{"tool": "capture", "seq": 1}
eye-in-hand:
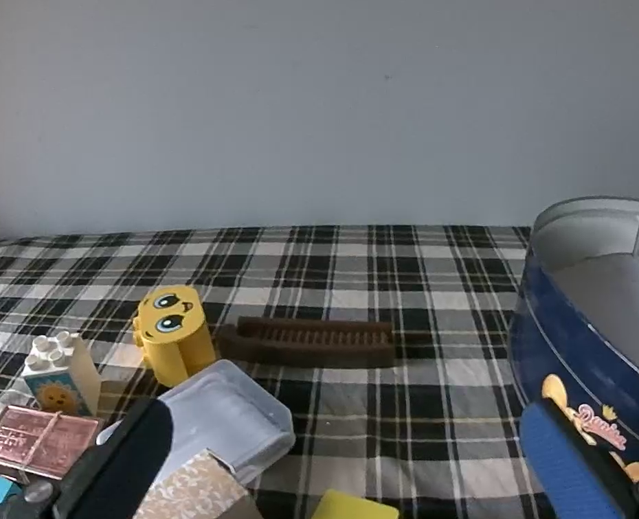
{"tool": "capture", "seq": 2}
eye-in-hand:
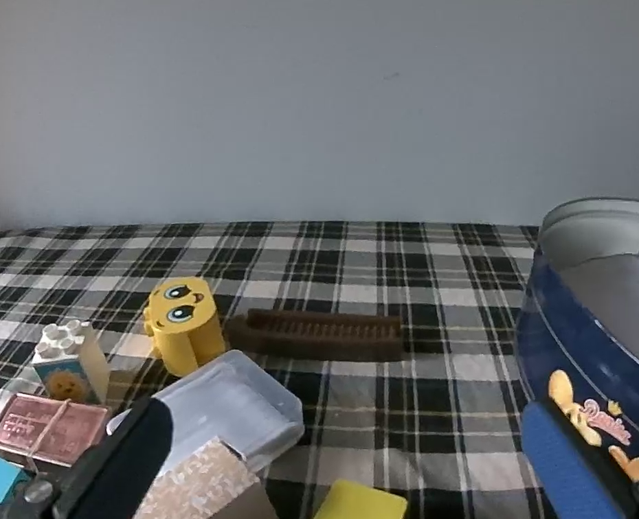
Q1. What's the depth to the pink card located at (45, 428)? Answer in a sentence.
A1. The depth is 16.6 centimetres.

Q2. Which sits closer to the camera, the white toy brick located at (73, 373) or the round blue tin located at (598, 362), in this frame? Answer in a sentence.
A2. Pretty sure it's the round blue tin.

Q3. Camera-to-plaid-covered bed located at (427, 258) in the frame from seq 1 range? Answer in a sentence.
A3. That's 33.1 centimetres.

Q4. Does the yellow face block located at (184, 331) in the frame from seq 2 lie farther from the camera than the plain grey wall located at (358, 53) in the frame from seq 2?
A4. no

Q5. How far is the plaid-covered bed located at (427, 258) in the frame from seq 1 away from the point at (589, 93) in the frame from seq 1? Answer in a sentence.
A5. It's about 22.4 centimetres.

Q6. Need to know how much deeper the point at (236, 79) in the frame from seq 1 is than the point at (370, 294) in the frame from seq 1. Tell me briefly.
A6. Roughly 4.7 centimetres.

